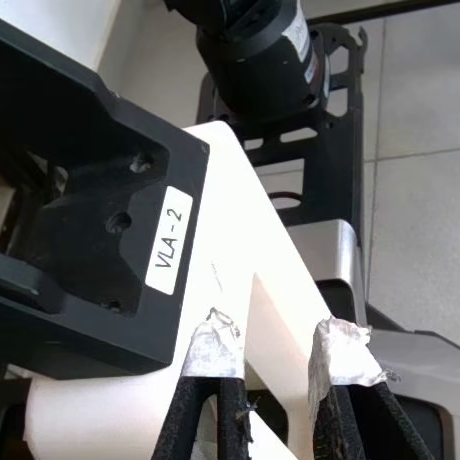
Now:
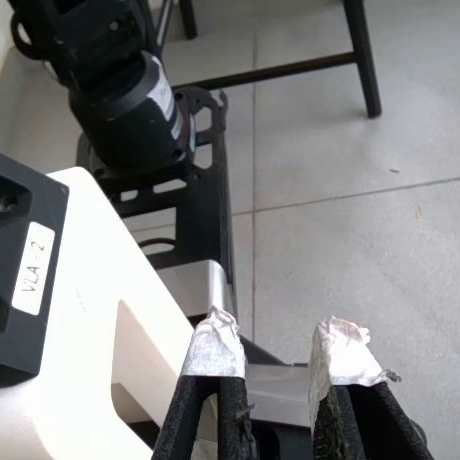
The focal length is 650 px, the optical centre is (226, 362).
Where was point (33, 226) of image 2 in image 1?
[170, 191]
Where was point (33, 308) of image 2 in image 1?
[167, 286]
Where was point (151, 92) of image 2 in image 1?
[286, 29]
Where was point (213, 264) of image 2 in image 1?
[343, 224]
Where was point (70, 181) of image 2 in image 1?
[210, 138]
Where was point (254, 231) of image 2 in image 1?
[375, 182]
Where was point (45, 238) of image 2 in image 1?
[182, 205]
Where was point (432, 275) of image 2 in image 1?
out of view
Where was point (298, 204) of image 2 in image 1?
[426, 153]
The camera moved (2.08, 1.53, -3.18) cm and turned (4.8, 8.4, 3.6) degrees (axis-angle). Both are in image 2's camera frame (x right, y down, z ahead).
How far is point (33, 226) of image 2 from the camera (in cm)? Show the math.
In image 1: (170, 191)
Lens distortion: small
With the camera's turn undone = (170, 191) rotated by (-4.8, -8.4, -3.6) degrees = (65, 252)
Disparity in x = 65 - 33 = 32 px
Pixels from centre = 65 - 226 = -161 px
Depth = (focal length * move right - pixels from centre * move ahead) / disparity = (650 * 2.08 - (-161) * (-3.18)) / 32 = (1352 - 511.98) / 32 = 840.02 / 32 = 26.3 cm
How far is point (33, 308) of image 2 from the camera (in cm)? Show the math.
In image 1: (167, 286)
Lens distortion: small
With the camera's turn undone = (167, 286) rotated by (-4.8, -8.4, -3.6) degrees = (67, 347)
Disparity in y = 347 - 308 = 39 px
Pixels from centre = 347 - 362 = -15 px
Depth = (focal length * move down - pixels from centre * move ahead) / disparity = (650 * 1.53 - (-15) * (-3.18)) / 39 = (994.5 - 47.7) / 39 = 946.8 / 39 = 24.3 cm
